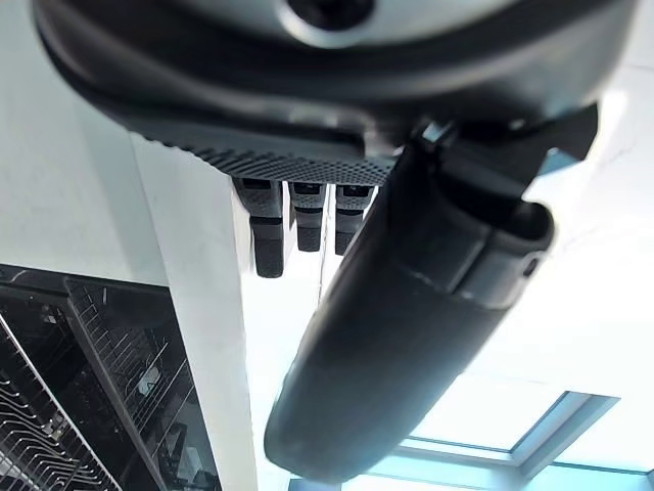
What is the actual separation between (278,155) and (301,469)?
0.078 m

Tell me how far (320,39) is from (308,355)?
0.058 m

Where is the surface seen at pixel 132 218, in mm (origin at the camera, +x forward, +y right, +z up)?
(172, -116, 22)

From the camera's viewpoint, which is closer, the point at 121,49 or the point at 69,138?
the point at 121,49

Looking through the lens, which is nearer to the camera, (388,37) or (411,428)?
(388,37)

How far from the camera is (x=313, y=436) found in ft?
0.244

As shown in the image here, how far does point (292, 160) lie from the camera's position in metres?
0.068

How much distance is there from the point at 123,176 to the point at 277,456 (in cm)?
15.1

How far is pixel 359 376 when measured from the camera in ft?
0.207

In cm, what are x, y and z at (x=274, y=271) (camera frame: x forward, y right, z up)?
(15.1, -3.3, -0.7)

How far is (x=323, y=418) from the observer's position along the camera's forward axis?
71 mm

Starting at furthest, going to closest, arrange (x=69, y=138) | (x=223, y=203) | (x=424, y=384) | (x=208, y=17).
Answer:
(x=69, y=138)
(x=223, y=203)
(x=424, y=384)
(x=208, y=17)

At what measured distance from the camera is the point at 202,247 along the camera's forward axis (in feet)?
0.435

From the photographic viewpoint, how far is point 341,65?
0.044 meters

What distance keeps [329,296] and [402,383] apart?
23mm

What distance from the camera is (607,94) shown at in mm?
404

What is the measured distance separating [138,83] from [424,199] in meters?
0.047

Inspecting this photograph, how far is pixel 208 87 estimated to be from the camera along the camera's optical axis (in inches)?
1.81

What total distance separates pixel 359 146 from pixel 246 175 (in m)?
0.046

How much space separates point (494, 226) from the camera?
0.157 ft

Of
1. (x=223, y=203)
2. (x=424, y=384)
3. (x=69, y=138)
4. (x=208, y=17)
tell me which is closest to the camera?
(x=208, y=17)

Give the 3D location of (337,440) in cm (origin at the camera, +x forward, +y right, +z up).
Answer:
(7.3, -0.1, -4.3)
